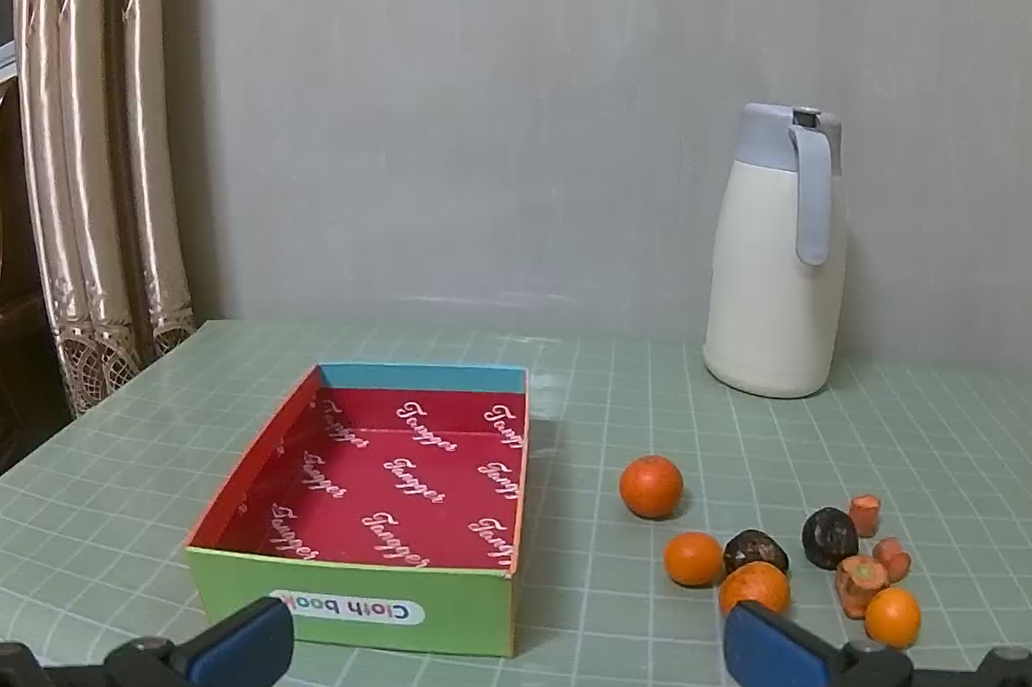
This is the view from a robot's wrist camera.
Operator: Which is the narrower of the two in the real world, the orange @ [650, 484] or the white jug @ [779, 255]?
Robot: the orange
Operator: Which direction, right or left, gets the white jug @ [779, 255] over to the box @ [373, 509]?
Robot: left
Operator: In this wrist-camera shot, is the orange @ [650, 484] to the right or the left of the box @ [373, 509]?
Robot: right
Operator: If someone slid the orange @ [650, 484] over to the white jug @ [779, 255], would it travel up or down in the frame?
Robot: up
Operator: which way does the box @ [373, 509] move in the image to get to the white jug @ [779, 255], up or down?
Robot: up
